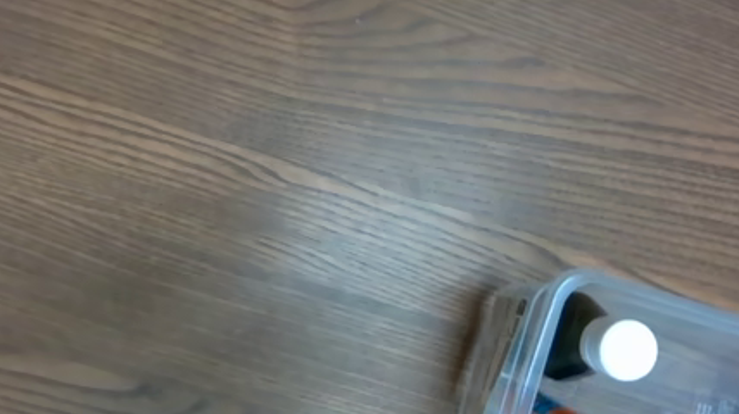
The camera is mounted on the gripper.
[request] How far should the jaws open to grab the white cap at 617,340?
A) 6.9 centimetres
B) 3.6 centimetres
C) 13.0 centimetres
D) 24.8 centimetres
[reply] B)
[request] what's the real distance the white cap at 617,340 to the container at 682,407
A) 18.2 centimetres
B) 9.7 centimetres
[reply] A)
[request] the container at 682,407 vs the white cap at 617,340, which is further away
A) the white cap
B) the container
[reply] B)
